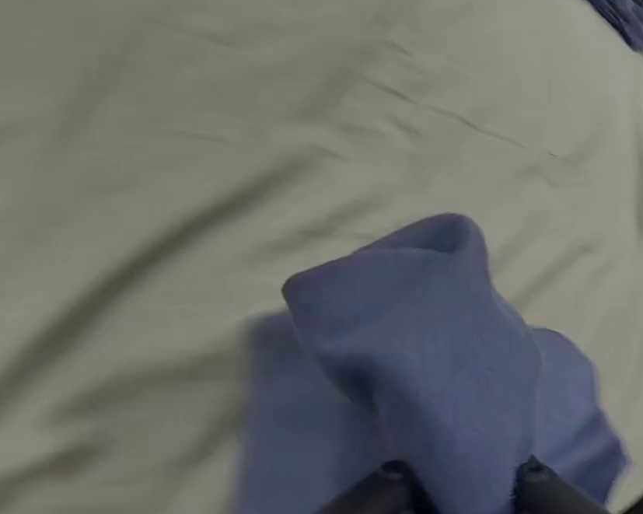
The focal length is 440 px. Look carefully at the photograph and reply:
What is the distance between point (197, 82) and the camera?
0.289m

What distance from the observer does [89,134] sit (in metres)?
0.250

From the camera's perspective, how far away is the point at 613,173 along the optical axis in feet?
1.543

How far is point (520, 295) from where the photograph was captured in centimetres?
34.0

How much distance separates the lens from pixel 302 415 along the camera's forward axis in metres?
0.237

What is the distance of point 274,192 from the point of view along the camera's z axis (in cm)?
28.6

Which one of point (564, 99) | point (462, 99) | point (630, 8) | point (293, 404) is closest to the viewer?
point (293, 404)

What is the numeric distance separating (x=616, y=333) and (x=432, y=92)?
310mm

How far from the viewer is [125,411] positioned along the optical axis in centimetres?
21.4

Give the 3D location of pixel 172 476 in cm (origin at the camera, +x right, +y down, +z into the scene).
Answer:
(-8.5, 11.0, 21.2)

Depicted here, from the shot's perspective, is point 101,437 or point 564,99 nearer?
point 101,437

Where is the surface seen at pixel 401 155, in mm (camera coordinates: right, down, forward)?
(60, -80, 336)

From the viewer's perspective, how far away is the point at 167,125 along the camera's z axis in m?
0.272

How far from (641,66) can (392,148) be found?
2.410ft

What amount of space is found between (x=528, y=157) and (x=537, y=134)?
0.152 ft

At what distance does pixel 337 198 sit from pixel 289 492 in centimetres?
18.7

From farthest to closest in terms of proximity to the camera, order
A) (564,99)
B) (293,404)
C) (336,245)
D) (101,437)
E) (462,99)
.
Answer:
(564,99) → (462,99) → (336,245) → (293,404) → (101,437)

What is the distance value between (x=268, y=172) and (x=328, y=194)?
0.142 ft

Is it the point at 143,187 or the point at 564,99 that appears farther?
the point at 564,99

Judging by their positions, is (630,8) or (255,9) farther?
(630,8)

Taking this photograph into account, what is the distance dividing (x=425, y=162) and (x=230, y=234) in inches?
6.67

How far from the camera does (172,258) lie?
250 millimetres

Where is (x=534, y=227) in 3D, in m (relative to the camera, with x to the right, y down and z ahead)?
(0.195, -0.028, 0.373)
